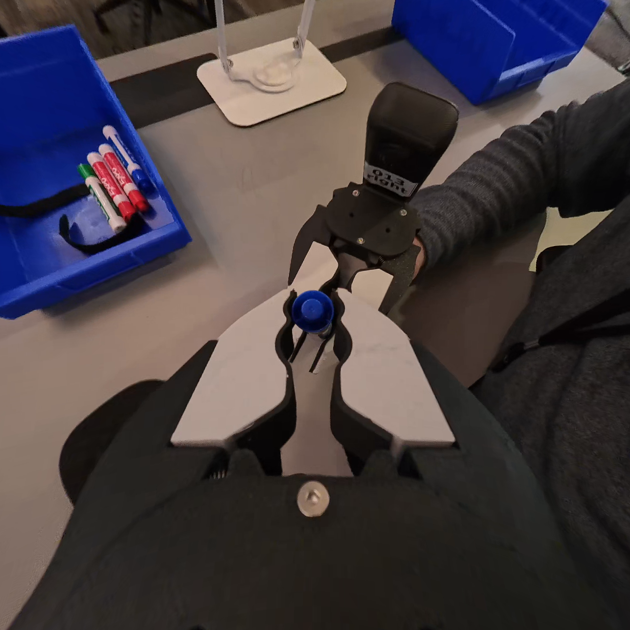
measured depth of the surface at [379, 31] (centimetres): 53
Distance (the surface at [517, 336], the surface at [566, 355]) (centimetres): 7
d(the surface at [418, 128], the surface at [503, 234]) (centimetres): 34
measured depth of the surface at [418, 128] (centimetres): 13
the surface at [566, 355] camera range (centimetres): 22
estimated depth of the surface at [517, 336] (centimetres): 29
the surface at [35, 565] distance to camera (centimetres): 24
